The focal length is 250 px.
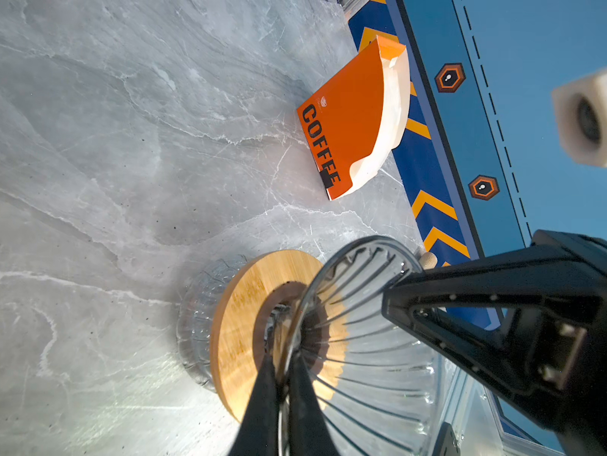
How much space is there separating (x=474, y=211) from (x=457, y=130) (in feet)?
0.496

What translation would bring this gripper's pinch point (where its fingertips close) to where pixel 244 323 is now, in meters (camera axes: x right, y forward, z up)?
(-0.025, 0.046, -0.001)

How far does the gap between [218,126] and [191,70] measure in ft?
0.184

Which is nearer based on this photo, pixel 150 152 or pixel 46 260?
pixel 46 260

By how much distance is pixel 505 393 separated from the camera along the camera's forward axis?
12.6 centimetres

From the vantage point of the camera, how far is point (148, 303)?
198mm

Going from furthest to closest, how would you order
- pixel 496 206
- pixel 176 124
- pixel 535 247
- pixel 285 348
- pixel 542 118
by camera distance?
1. pixel 496 206
2. pixel 542 118
3. pixel 176 124
4. pixel 535 247
5. pixel 285 348

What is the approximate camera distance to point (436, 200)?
56.8 centimetres

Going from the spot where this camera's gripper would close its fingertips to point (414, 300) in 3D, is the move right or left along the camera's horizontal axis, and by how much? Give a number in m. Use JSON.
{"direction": "right", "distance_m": 0.067}

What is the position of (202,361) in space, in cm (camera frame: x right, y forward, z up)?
(-9.0, 22.0, -11.0)

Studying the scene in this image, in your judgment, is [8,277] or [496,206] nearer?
[8,277]

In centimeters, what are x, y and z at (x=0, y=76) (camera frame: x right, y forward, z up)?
(-20.5, 15.3, 9.6)

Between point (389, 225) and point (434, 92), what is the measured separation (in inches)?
9.88

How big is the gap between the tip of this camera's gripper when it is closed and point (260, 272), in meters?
0.064

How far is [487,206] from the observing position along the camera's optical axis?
0.518 meters

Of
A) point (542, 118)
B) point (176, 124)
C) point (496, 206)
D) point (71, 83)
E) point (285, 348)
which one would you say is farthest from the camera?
point (496, 206)

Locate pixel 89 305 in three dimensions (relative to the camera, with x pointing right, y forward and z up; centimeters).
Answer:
(-15.4, 17.2, -5.2)

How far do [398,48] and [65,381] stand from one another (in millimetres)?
387

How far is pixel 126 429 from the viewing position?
178mm

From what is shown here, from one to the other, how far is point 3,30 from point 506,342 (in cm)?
35.9

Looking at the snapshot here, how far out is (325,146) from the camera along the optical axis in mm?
330

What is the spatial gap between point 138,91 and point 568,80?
0.564m

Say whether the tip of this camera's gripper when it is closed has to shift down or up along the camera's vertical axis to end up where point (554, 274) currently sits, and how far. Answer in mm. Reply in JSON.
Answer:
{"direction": "up", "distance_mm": 31}

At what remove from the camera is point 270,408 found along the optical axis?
6.6 centimetres

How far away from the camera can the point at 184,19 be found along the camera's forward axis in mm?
250

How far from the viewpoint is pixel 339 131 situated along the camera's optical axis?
307mm

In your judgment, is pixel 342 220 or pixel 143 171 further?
pixel 342 220
